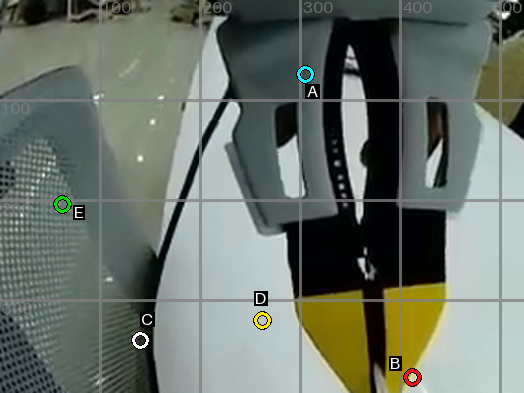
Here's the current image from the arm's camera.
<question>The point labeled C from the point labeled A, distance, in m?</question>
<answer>0.220 metres</answer>
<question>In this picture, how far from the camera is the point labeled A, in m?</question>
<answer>0.107 metres</answer>
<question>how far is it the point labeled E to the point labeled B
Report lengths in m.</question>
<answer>0.289 metres</answer>
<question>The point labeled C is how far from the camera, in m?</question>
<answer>0.255 metres</answer>
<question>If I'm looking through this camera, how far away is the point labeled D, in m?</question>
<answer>0.281 metres</answer>
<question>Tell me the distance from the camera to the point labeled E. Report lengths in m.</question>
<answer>0.250 metres</answer>
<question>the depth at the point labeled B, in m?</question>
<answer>0.257 metres</answer>
